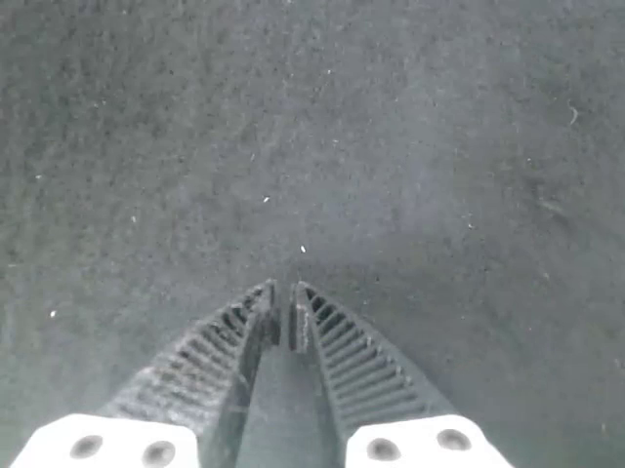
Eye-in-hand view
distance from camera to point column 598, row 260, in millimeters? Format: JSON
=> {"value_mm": 148}
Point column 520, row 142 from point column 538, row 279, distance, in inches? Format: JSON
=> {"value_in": 2}
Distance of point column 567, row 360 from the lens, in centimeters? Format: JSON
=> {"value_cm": 15}
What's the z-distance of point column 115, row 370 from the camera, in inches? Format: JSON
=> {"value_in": 5}
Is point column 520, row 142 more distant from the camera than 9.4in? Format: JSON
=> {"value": false}
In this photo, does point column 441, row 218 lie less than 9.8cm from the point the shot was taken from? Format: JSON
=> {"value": false}
